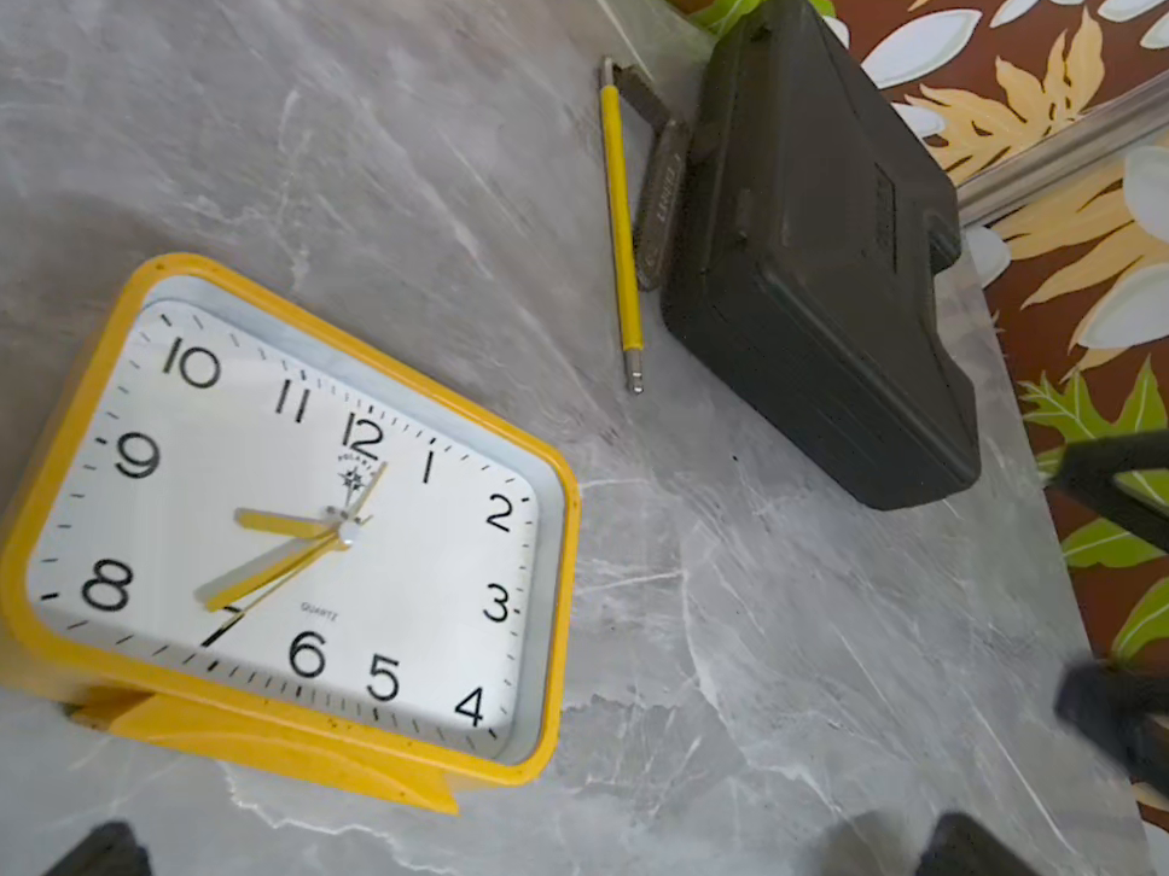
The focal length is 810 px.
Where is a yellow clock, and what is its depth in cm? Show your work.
Position in the image: (283, 561)
Endpoints: (41, 440), (561, 693)
Span in the image = sqrt((561 - 41)^2 + (693 - 440)^2) = 578 px
Actual span: about 14.6 cm
Distance = focal length * actual span / span in the image = 810 * 14.6 / 578 = 20.5 cm
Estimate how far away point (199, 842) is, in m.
0.202
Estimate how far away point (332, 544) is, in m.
0.217
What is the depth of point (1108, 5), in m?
0.597
